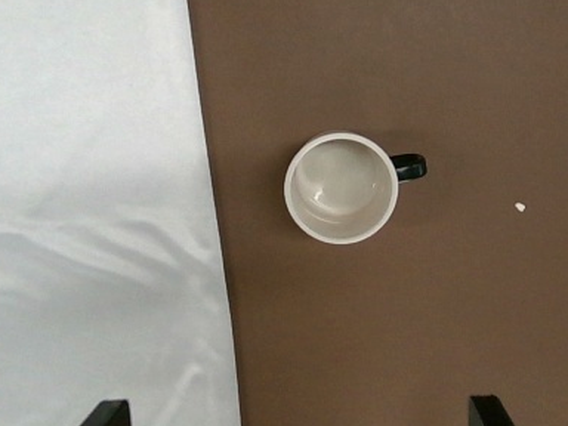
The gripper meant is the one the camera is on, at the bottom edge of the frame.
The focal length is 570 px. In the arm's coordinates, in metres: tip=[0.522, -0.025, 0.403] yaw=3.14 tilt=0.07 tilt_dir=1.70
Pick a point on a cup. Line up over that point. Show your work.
Cup: at (340, 187)
Spot straight below the gripper: (320, 182)
Offset right in the image ~ 0.021 m
Offset up in the image ~ -0.005 m
Image right, in the arm's axes = (cos(yaw), sin(yaw)) = (cos(3.14), sin(3.14)) = (-1.000, 0.002)
Image up, in the arm's axes = (-sin(yaw), cos(yaw)) = (-0.002, -1.000)
Move = offset right * image right + offset up * image up = 0.021 * (-1.000, 0.002) + (-0.005) * (-0.002, -1.000) = (-0.021, 0.005) m
Goal = tip + move = (0.522, -0.025) + (-0.021, 0.005) = (0.501, -0.020) m
Length of the move = sqrt((-0.021)**2 + 0.005**2) = 0.022 m
Lined up before moving (within 0.02 m)? 0.022 >= 0.02, so no
